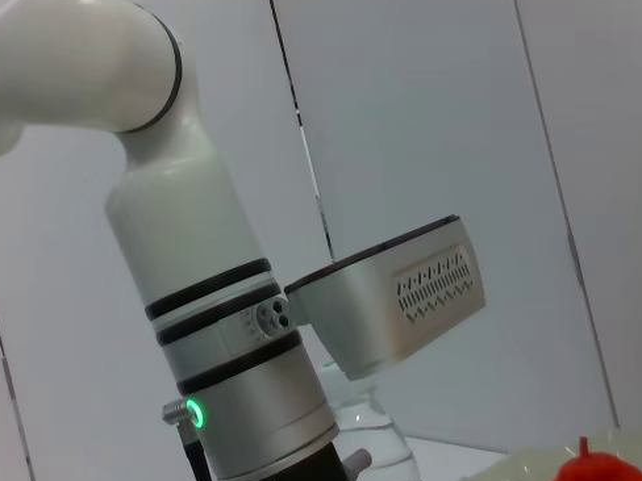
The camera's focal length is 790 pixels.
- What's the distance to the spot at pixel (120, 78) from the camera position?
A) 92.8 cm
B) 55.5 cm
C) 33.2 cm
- C
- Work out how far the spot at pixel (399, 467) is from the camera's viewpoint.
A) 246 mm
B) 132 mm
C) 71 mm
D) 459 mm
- D
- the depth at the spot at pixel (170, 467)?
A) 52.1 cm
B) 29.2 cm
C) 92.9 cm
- C
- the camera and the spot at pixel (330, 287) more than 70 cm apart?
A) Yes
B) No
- B
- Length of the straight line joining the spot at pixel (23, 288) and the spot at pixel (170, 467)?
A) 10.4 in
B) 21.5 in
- A
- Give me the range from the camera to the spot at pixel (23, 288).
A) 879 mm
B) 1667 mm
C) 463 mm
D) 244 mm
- A
